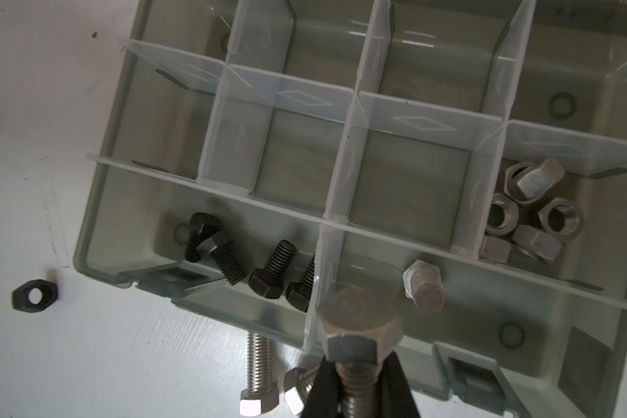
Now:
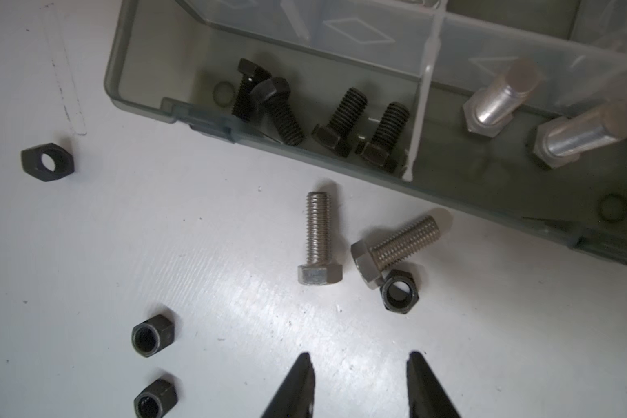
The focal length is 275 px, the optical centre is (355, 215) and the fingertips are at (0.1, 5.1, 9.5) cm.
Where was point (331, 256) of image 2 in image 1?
[271, 379]
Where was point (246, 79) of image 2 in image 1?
[196, 232]
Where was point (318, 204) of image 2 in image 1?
[256, 339]
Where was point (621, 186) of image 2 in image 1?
[517, 316]
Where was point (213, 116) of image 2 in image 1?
[158, 285]
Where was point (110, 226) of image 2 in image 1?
[86, 348]
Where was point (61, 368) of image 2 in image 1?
out of view
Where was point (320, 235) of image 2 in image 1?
[260, 366]
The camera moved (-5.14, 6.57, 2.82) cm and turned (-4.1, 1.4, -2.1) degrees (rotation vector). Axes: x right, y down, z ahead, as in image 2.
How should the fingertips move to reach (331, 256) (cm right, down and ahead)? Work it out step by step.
In image 1: (271, 379)
Lens distortion: small, but non-square pixels can throw off triangulation
Estimated depth ≈ 16.0 cm
Right of the camera ≈ -1.4 cm
Down from the camera ≈ 2.2 cm
Offset = (right, down, depth) - fingertips = (-1.4, 2.2, 16.0) - (0.1, 5.1, 9.5) = (-1.5, -2.9, 6.5) cm
Between the fingers? no
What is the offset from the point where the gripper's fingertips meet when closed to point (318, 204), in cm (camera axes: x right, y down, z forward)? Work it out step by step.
In image 1: (256, 339)
Lens distortion: small, but non-square pixels can throw off triangulation
Estimated depth ≈ 15.7 cm
Right of the camera = (x - centre x) × depth / focal length = (318 - 355) × 15.7 / 275 = -2.1 cm
Down from the camera = (y - centre y) × depth / focal length = (204 - 215) × 15.7 / 275 = -0.6 cm
Offset = (right, down, depth) - fingertips = (-2.1, -0.6, 15.7) - (0.1, 5.1, 9.5) = (-2.2, -5.7, 6.2) cm
Between the fingers? no
